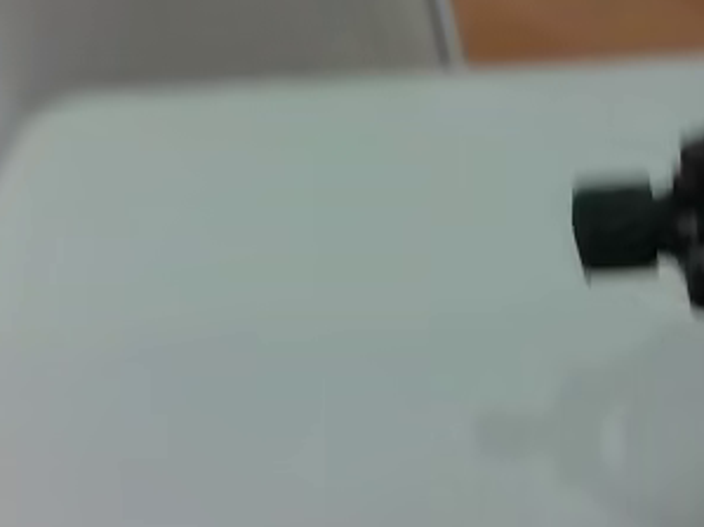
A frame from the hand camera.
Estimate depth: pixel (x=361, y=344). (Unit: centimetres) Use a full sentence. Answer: Looking through the camera, pixel (x=361, y=344) is about 55.5 centimetres away.
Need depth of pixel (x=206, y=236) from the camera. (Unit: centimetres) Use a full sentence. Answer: Pixel (x=206, y=236) lies at roughly 63.9 centimetres from the camera.
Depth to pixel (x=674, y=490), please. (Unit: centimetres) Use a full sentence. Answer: Pixel (x=674, y=490) lies at roughly 46.2 centimetres from the camera.
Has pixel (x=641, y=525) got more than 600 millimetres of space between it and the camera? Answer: No
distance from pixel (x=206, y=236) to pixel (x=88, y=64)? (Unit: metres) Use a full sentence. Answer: distance from pixel (x=206, y=236) to pixel (x=88, y=64) is roughly 0.124 metres
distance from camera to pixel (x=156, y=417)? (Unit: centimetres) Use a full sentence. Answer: Pixel (x=156, y=417) has a depth from the camera of 55.4 centimetres.
